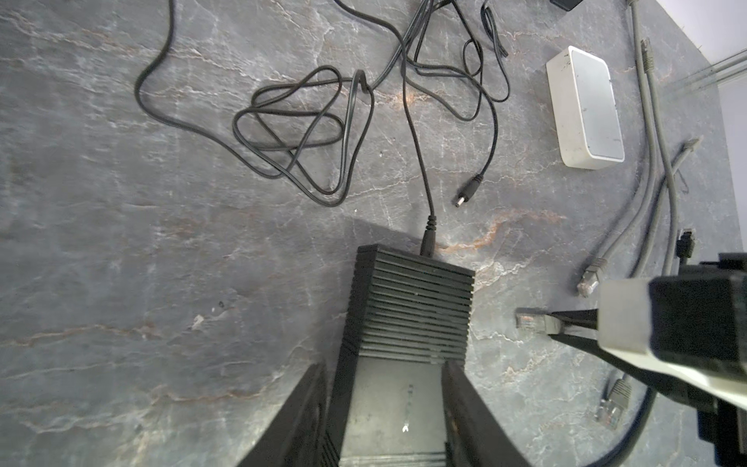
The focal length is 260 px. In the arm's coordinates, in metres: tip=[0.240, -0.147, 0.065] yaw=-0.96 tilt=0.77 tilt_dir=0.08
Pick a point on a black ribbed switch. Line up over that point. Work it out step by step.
Black ribbed switch: at (407, 307)
Where the gripper would land: (330, 347)
Error right in the picture ≈ 0.033 m
Error up in the picture ≈ 0.021 m
Picture right, in the arm's axes = (cos(yaw), sin(yaw)) = (cos(-0.96), sin(-0.96)) = (0.574, -0.819)
Picture up, in the arm's axes = (-sin(yaw), cos(yaw)) = (0.819, 0.574)
Move = error right * picture right + error up * picture up = 0.033 * (0.574, -0.819) + 0.021 * (0.819, 0.574) = (0.036, -0.015) m
Goal = tip + move = (0.240, -0.147) + (0.036, -0.015) = (0.276, -0.162) m
Length of the move = sqrt(0.036^2 + (-0.015)^2) = 0.039 m
Lined up already (within 0.02 m)? 0.039 >= 0.02, so no
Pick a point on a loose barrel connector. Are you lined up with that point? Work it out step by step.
Loose barrel connector: at (466, 194)
Where the gripper would land: (330, 347)
Error right in the picture ≈ 0.093 m
Error up in the picture ≈ 0.090 m
Picture right, in the arm's axes = (cos(yaw), sin(yaw)) = (cos(-0.96), sin(-0.96)) = (0.574, -0.819)
Picture up, in the arm's axes = (-sin(yaw), cos(yaw)) = (0.819, 0.574)
Move = error right * picture right + error up * picture up = 0.093 * (0.574, -0.819) + 0.090 * (0.819, 0.574) = (0.127, -0.025) m
Goal = tip + move = (0.240, -0.147) + (0.127, -0.025) = (0.367, -0.172) m
Length of the move = sqrt(0.127^2 + (-0.025)^2) = 0.129 m
Lined up (within 0.02 m)? 0.129 >= 0.02, so no
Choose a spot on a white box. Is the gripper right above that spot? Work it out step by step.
White box: at (586, 109)
Where the gripper would land: (330, 347)
Error right in the picture ≈ 0.230 m
Error up in the picture ≈ 0.179 m
Picture right, in the arm's axes = (cos(yaw), sin(yaw)) = (cos(-0.96), sin(-0.96)) = (0.574, -0.819)
Picture up, in the arm's axes = (-sin(yaw), cos(yaw)) = (0.819, 0.574)
Move = error right * picture right + error up * picture up = 0.230 * (0.574, -0.819) + 0.179 * (0.819, 0.574) = (0.279, -0.086) m
Goal = tip + move = (0.240, -0.147) + (0.279, -0.086) = (0.519, -0.233) m
Length of the move = sqrt(0.279^2 + (-0.086)^2) = 0.292 m
Lined up (within 0.02 m)? 0.292 >= 0.02, so no
